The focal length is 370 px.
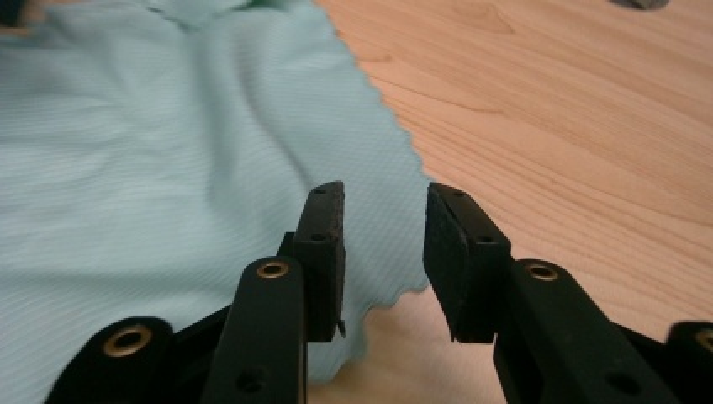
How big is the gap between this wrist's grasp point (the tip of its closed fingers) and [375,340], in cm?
4.6

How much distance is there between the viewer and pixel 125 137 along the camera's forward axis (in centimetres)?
16.7

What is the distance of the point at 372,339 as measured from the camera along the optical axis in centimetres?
12.9

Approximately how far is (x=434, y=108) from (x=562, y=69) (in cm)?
7.9

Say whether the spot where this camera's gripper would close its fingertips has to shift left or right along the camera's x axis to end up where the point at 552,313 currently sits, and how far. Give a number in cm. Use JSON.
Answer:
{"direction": "right", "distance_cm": 2.3}

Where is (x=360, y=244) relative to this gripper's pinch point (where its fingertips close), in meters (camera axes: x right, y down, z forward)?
(-0.007, 0.011, 0.033)

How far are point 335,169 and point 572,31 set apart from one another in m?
0.169

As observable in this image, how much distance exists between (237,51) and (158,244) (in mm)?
112

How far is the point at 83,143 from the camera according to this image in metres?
0.164

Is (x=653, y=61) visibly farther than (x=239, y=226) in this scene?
Yes

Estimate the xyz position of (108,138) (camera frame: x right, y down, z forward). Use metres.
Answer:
(-0.113, -0.029, 0.166)

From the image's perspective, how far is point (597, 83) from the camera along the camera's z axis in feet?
0.635

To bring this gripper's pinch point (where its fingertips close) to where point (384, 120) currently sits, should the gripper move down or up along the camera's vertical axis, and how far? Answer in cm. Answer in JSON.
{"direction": "up", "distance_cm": 4.6}

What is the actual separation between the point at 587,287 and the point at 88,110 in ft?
0.766

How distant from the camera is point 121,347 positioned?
0.057 meters

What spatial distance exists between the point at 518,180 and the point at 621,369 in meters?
0.124

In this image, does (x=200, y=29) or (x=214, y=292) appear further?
(x=200, y=29)

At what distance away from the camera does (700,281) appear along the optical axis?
0.143 metres

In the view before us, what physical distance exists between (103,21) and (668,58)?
12.54 inches

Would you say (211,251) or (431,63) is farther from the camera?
(431,63)

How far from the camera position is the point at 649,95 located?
190 millimetres

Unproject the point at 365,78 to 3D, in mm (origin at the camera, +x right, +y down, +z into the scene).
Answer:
(5, -64, 189)

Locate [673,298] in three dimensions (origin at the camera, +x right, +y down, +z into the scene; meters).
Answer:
(0.122, 0.037, 0.140)

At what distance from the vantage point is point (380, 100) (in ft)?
0.599

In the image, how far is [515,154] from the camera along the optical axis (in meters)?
0.170
